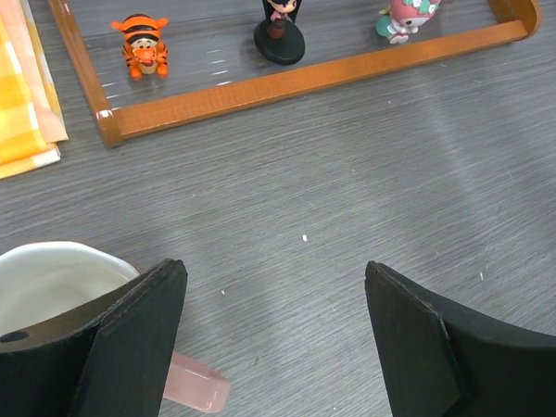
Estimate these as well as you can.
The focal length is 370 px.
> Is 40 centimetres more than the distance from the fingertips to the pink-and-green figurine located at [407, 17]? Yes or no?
yes
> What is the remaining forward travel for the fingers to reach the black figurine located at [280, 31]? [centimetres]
The black figurine located at [280, 31] is 23.5 centimetres ahead.
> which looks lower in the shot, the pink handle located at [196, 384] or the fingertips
In the shot, the pink handle located at [196, 384] appears lower than the fingertips.
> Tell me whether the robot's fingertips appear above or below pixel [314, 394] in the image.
In the image, the robot's fingertips are above pixel [314, 394].
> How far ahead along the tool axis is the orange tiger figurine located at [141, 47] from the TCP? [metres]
0.156 metres ahead.
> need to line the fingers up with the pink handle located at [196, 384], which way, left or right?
The pink handle located at [196, 384]? left.
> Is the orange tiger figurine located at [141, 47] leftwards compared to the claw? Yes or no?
yes
